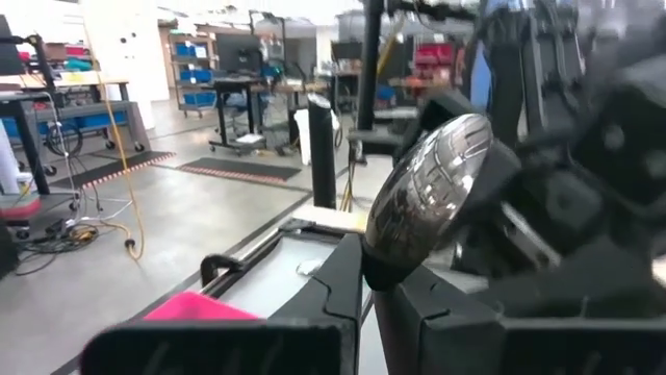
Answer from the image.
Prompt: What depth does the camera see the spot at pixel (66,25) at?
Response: About 430.0 centimeters.

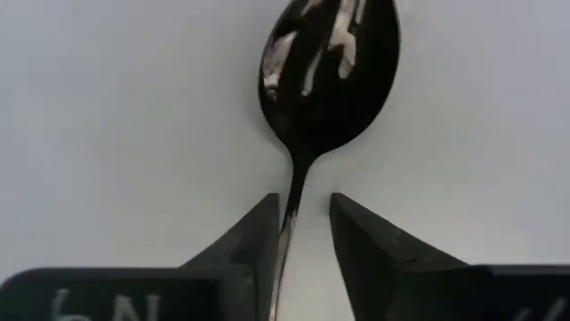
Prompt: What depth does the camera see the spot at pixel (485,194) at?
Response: About 10.3 centimeters.

